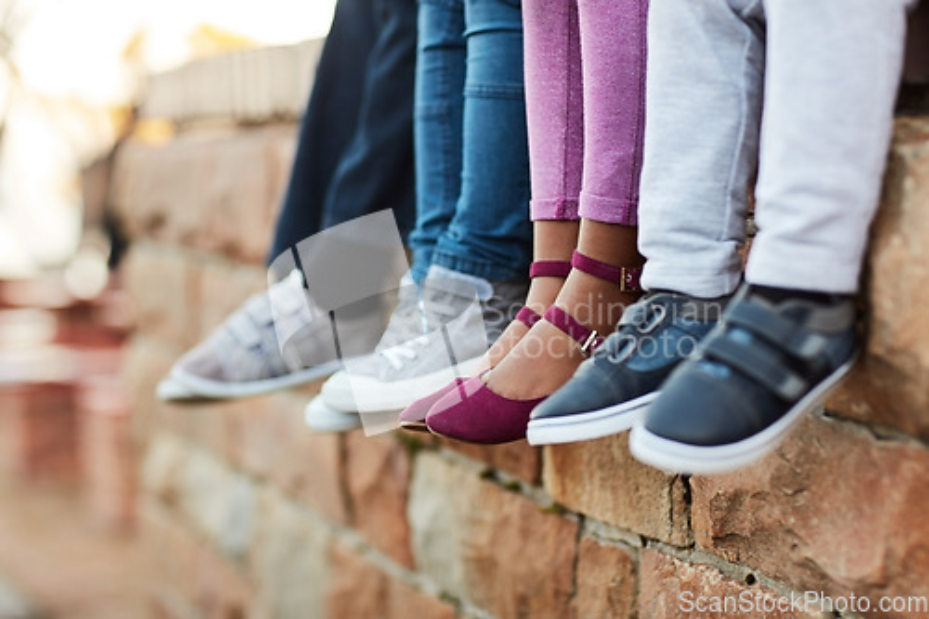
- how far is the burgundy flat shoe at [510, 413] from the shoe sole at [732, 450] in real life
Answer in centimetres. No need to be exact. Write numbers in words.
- twenty-one centimetres
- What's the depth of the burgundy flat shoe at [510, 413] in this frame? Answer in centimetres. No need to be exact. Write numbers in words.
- one hundred eleven centimetres
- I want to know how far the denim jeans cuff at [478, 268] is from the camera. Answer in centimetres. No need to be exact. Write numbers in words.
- one hundred twenty-three centimetres
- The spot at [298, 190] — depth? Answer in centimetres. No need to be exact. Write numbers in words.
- one hundred forty-six centimetres
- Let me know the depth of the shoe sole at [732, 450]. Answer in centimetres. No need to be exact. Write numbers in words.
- ninety-four centimetres
